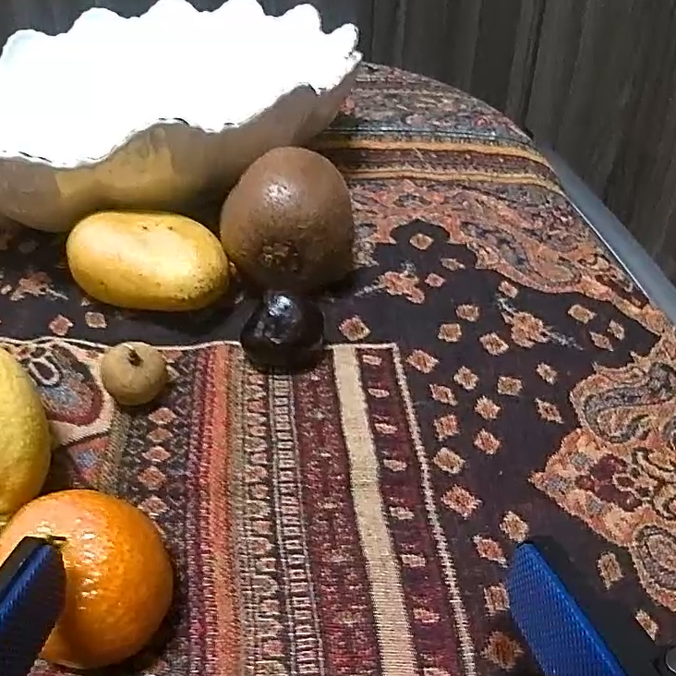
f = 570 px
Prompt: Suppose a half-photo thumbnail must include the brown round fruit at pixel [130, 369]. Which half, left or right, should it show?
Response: left

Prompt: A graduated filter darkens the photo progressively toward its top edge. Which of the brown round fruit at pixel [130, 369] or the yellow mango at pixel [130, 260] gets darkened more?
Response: the yellow mango

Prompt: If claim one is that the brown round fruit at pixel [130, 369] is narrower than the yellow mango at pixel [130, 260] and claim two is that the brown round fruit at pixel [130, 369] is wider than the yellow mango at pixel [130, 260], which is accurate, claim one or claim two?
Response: claim one

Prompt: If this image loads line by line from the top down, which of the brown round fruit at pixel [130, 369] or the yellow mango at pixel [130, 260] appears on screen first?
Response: the yellow mango

